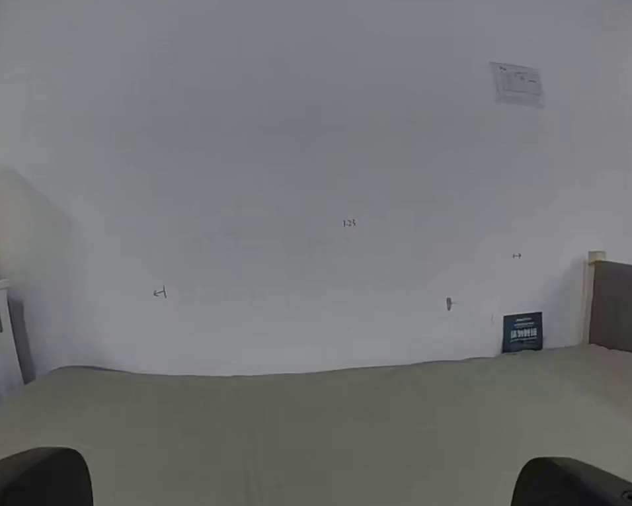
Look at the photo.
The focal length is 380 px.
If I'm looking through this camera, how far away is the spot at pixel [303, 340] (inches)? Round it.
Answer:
The spot at pixel [303, 340] lies at roughly 47 inches from the camera.
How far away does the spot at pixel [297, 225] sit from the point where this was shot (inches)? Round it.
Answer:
In this image, the depth of the spot at pixel [297, 225] is roughly 46 inches.
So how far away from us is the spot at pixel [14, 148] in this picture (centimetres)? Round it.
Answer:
The z-distance from the camera to the spot at pixel [14, 148] is 112 centimetres.
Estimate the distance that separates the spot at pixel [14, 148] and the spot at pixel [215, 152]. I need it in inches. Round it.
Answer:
The distance of the spot at pixel [14, 148] from the spot at pixel [215, 152] is about 33 inches.
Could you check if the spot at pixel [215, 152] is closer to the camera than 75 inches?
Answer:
yes
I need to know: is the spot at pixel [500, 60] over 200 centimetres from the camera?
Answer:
no
